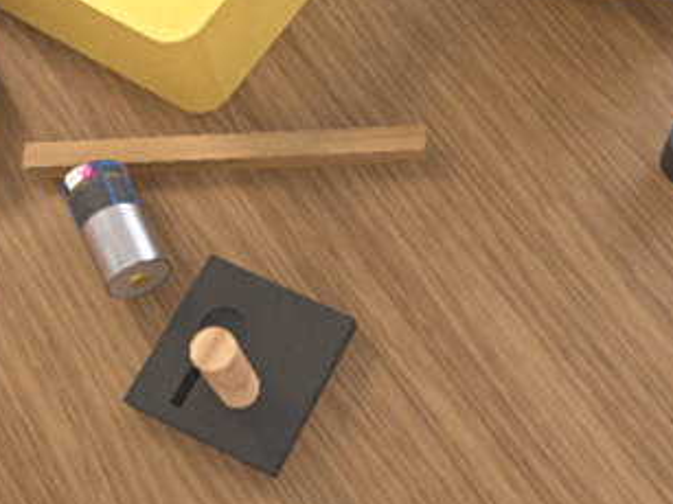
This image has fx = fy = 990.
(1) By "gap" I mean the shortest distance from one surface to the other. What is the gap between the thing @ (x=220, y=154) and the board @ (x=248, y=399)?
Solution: 5.2 cm
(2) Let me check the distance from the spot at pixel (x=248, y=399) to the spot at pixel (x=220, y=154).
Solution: 13.2 cm
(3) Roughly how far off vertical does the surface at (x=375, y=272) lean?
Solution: 90 degrees
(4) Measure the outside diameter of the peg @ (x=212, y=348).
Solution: 1.8 cm
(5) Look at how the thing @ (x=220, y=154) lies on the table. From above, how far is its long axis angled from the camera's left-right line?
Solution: 0 degrees
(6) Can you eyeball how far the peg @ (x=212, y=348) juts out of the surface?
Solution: 5.6 cm
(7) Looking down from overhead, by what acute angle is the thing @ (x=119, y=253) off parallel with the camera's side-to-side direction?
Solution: 63 degrees
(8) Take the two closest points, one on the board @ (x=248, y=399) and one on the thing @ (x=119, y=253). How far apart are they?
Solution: 1.3 cm
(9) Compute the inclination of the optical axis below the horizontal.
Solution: 65 degrees
